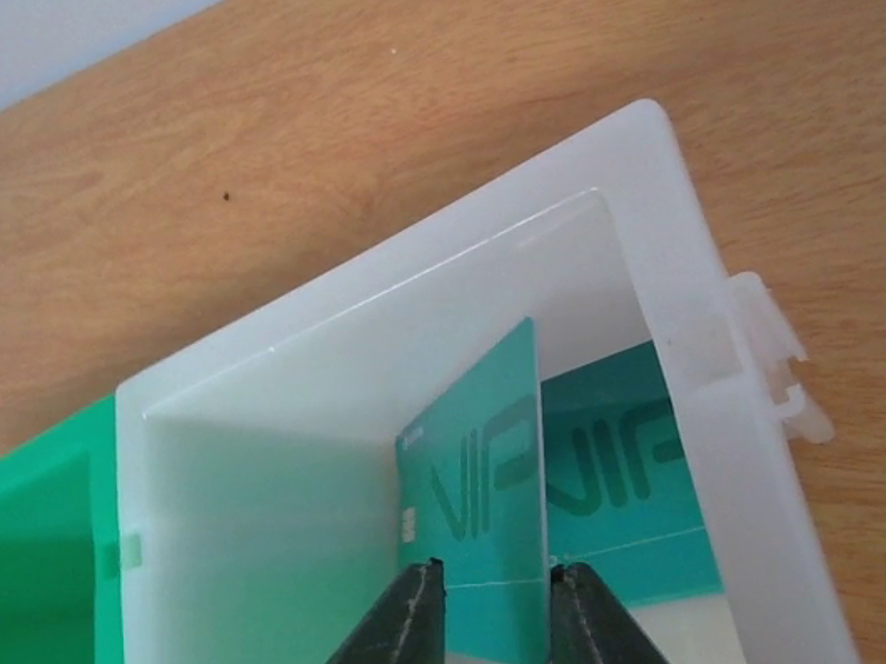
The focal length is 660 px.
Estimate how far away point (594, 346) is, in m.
0.14
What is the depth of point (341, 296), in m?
0.11
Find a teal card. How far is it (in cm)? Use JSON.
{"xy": [469, 454], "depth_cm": 12.9}
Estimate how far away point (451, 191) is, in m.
0.20
